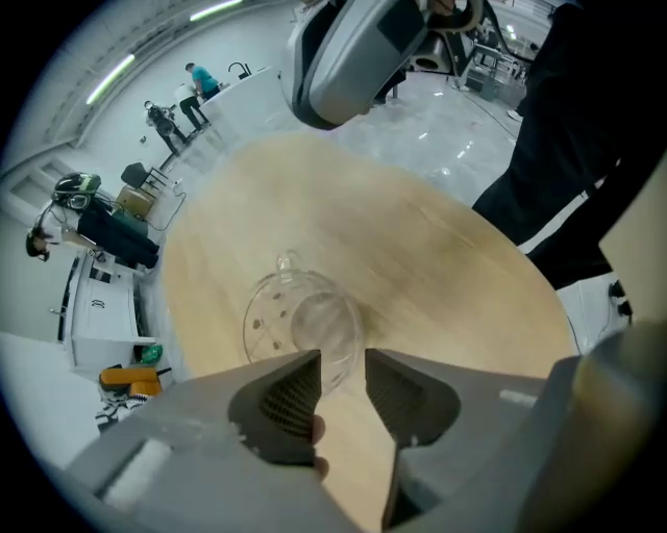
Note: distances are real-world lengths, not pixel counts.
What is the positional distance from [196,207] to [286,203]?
306 mm

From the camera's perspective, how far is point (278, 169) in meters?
0.28

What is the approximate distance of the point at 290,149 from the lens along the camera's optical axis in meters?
0.29

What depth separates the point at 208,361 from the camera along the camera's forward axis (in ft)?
0.61

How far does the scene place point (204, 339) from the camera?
0.652 ft

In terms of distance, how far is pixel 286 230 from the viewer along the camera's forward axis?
224 mm

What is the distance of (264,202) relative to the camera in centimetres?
25.6

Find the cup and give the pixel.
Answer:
(297, 318)

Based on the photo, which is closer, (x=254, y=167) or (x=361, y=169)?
(x=361, y=169)

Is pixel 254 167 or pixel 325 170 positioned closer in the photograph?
pixel 325 170

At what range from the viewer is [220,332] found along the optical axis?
0.645 ft

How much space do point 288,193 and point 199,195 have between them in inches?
12.80

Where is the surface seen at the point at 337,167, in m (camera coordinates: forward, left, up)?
(0.241, 0.001, 0.177)

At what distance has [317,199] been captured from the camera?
22.8 centimetres

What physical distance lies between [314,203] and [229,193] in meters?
0.23

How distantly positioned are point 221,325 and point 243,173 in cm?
33.0

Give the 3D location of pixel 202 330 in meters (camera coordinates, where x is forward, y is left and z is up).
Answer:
(0.205, 0.225, -0.101)

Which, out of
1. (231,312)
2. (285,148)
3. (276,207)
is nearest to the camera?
(231,312)
